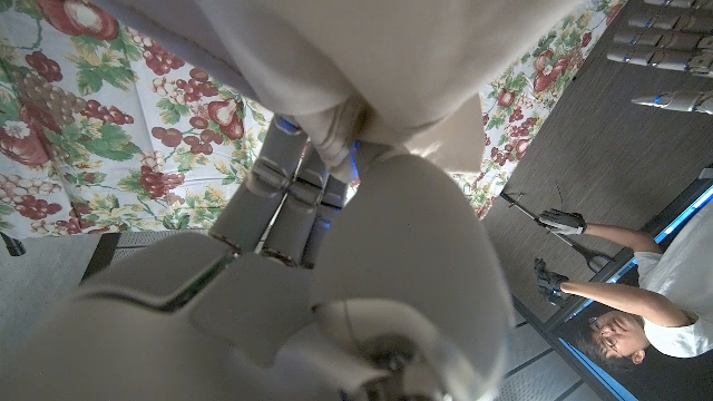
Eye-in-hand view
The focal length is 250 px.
**Question:** Measure pixel column 557, row 261 to pixel column 621, row 43, straight line. In feet, please. Reply in plain English.
**Answer:** The 3D distance between pixel column 557, row 261 and pixel column 621, row 43 comes to 5.7 ft.

**Question:** Measure pixel column 642, row 199 to pixel column 256, row 154, straight line. In feet, please. Reply in plain English.
**Answer:** The 3D distance between pixel column 642, row 199 and pixel column 256, row 154 comes to 6.8 ft.

**Question:** Measure pixel column 591, row 273 to pixel column 530, row 313, straight line. In feet, please. Reply in plain English.
**Answer:** The 3D distance between pixel column 591, row 273 and pixel column 530, row 313 comes to 1.5 ft.

**Question:** If I'm looking through this camera, how far away is pixel column 642, row 199? In feet, please. Reply in plain English.
**Answer:** The scene depth at pixel column 642, row 199 is 4.7 ft.

